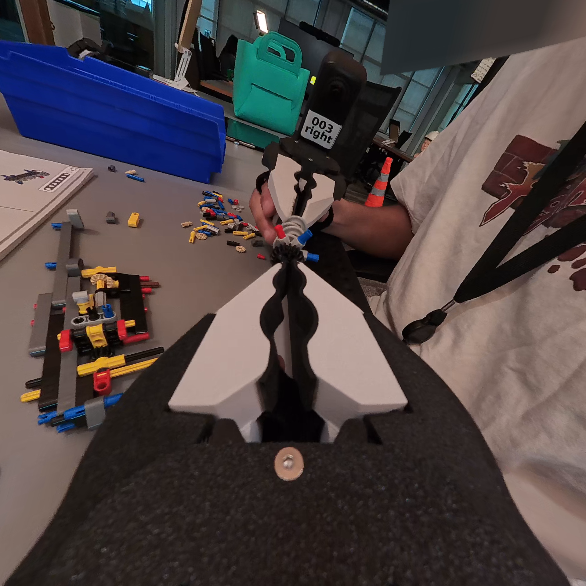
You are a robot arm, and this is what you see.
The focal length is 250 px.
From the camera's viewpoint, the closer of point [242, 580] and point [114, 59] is point [242, 580].
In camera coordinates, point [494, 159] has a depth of 24.7 centimetres.
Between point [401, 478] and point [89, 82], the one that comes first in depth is point [401, 478].
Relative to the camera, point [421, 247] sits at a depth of 29.5 centimetres.
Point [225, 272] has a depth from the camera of 27.9 centimetres.
